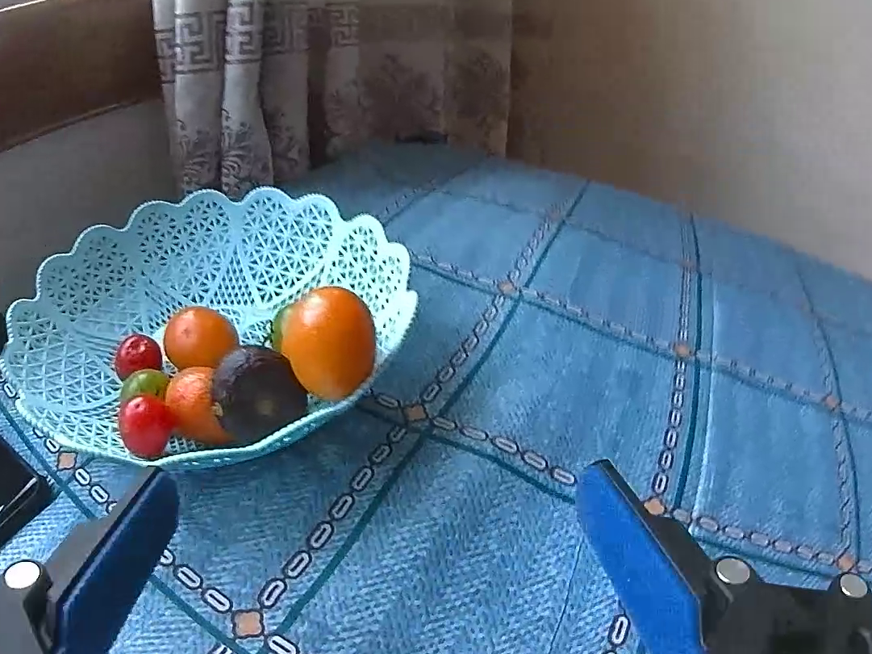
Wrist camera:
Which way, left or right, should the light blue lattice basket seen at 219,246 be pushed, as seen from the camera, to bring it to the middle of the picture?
Right.
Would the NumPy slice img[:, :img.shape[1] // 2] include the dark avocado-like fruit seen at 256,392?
Yes.
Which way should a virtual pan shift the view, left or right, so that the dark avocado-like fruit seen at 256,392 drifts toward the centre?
Left.
